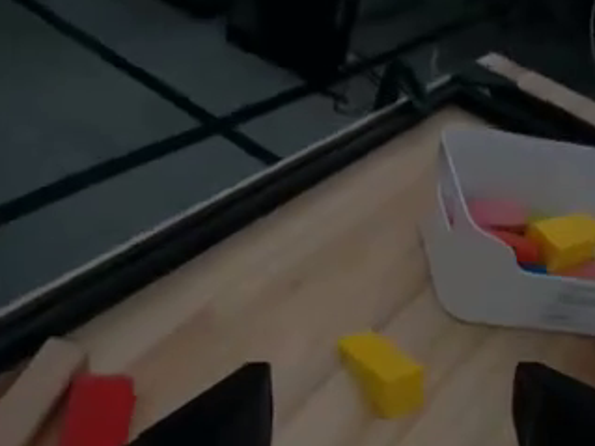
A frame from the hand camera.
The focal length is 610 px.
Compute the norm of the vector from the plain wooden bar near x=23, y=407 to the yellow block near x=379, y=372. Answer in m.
Around 0.192 m.
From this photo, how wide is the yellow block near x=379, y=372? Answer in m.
Around 0.036 m.
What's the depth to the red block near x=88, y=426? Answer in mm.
Around 301 mm.
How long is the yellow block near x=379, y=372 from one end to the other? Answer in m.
Around 0.058 m.
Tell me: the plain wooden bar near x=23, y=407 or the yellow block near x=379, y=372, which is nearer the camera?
The plain wooden bar.
